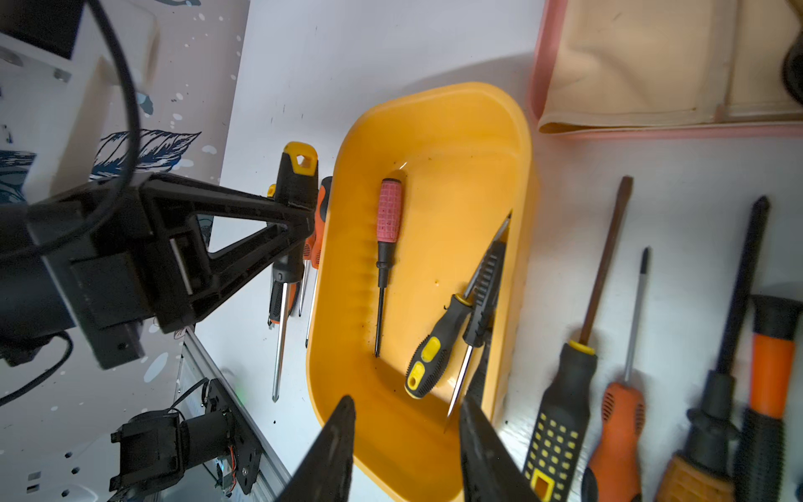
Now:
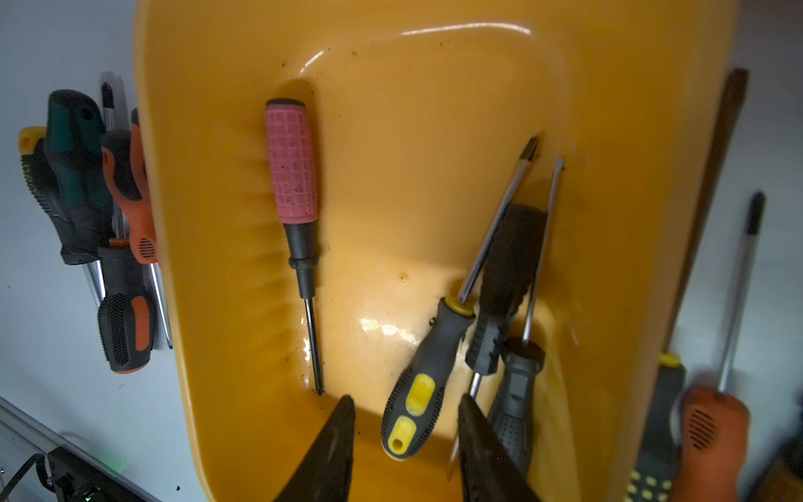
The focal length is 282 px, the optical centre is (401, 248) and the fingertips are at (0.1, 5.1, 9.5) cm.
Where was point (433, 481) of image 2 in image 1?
[434, 431]
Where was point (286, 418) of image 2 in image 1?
[353, 366]
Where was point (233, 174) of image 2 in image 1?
[360, 211]
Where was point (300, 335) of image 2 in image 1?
[373, 313]
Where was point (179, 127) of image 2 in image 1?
[345, 187]
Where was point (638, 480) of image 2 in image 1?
[553, 426]
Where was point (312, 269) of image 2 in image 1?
[387, 270]
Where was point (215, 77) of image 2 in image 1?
[363, 167]
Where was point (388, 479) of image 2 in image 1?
[401, 420]
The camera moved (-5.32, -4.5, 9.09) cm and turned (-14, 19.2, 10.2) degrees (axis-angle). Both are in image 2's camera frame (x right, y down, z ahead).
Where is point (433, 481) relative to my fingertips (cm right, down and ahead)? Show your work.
Same point in image 1: (434, 431)
Lens distortion: small
With the camera's turn undone = (434, 431) rotated by (14, -19.2, -10.2) degrees = (363, 345)
Shift in y = 345 - 481 = -136 px
Pixels from centre = 345 - 248 = 97 px
Depth = (focal length * move down - pixels from centre * move ahead) / shift = (282 * (-4.5) - 97 * 9.09) / (-136) = (-1269 - 881.73) / (-136) = -2150.73 / (-136) = 15.8 cm
Right of the camera ~ 1.8 cm
Down from the camera ~ 12.2 cm
Offset = (right, down, depth) - fingertips = (1.8, 12.2, 15.8) - (0.1, 5.1, 9.5) = (1.7, 7.1, 6.3) cm
Between the fingers? no
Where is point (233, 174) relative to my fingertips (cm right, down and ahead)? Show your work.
Same point in image 1: (360, 211)
Lens distortion: small
With the camera's turn undone = (360, 211) rotated by (14, -19.2, -10.2) degrees = (233, 146)
Shift in y = 146 - 174 = -28 px
Pixels from centre = 146 - 248 = -102 px
Depth = (focal length * move down - pixels from centre * move ahead) / shift = (282 * (-4.5) - (-102) * 9.09) / (-28) = (-1269 - (-927.18)) / (-28) = -341.82 / (-28) = 12.2 cm
Right of the camera ~ -7.3 cm
Down from the camera ~ -3.0 cm
Offset = (right, down, depth) - fingertips = (-7.3, -3.0, 12.2) - (0.1, 5.1, 9.5) = (-7.4, -8.1, 2.7) cm
Between the fingers? no
